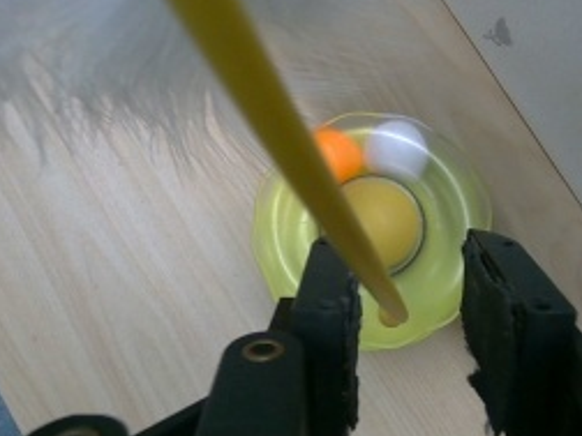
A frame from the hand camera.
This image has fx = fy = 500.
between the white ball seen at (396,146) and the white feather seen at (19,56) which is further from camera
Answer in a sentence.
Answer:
Comparing the white feather seen at (19,56) and the white ball seen at (396,146), the more distant object is the white feather.
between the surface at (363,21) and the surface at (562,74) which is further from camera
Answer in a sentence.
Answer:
Comparing the surface at (562,74) and the surface at (363,21), the more distant object is the surface at (363,21).
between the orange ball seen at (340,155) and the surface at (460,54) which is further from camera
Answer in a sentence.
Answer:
Comparing the surface at (460,54) and the orange ball seen at (340,155), the more distant object is the surface at (460,54).
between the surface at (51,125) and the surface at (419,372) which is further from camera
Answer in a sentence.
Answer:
Comparing the surface at (419,372) and the surface at (51,125), the more distant object is the surface at (51,125).
